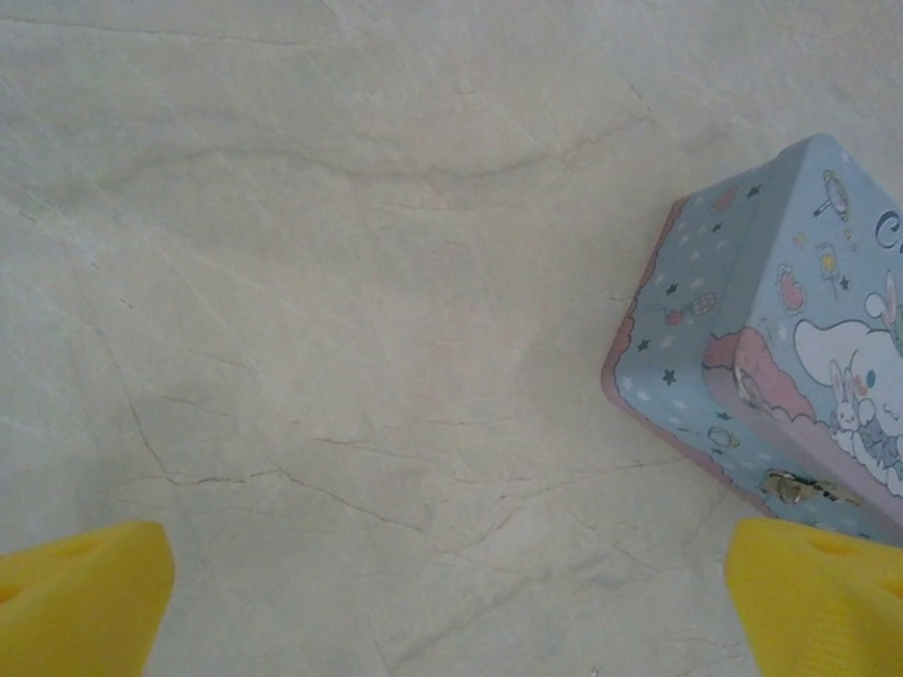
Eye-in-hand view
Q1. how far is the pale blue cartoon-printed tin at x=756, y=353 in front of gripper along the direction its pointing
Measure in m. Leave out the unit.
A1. 0.106

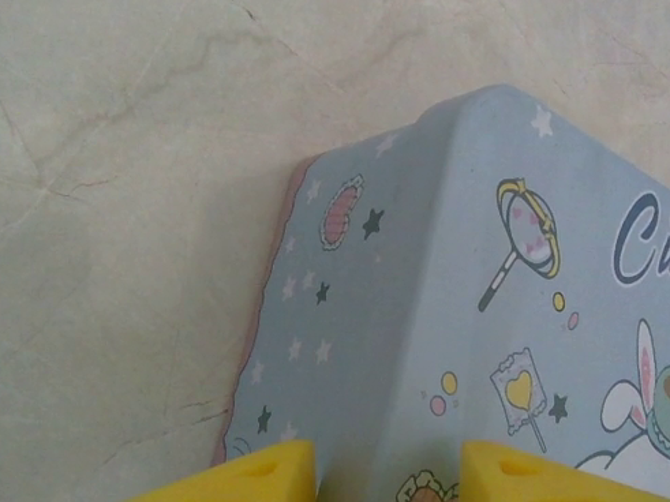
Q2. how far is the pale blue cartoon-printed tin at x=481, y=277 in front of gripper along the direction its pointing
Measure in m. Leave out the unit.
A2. 0.022

